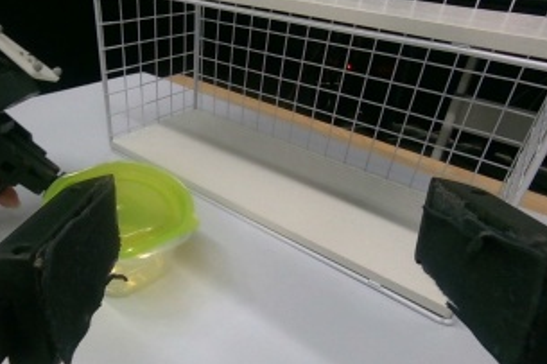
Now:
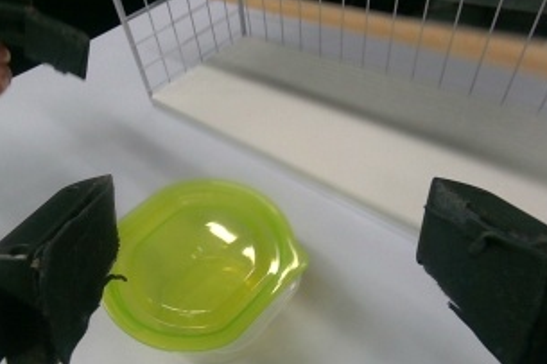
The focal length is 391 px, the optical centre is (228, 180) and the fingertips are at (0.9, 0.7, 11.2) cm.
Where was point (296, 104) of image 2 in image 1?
[237, 161]
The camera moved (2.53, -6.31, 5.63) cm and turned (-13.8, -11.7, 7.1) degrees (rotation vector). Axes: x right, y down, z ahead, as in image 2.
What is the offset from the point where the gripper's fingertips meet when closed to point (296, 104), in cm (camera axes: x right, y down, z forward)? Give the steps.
In image 1: (237, 161)
Lens distortion: small
Corrected for the turn = (237, 161) rotated by (13.8, 11.7, -7.1) degrees = (312, 55)
Shift in y = 55 - 104 = -49 px
Pixels from centre = 55 - 180 = -125 px
Depth = (focal length × move down - pixels from centre × move ahead) / shift = (391 × (-6.31) - (-125) × 5.63) / (-49) = (-2467.21 - (-703.75)) / (-49) = -1763.46 / (-49) = 36.0 cm
Right of the camera = (x - centre x) × depth / focal length = (296 - 228) × 36.0 / 391 = 6.3 cm
Down from the camera = (y - centre y) × depth / focal length = (104 - 180) × 36.0 / 391 = -7.0 cm
Offset = (right, down, depth) - fingertips = (6.3, -7.0, 36.0) - (0.9, 0.7, 11.2) = (5.4, -7.7, 24.8) cm
Between the fingers? no
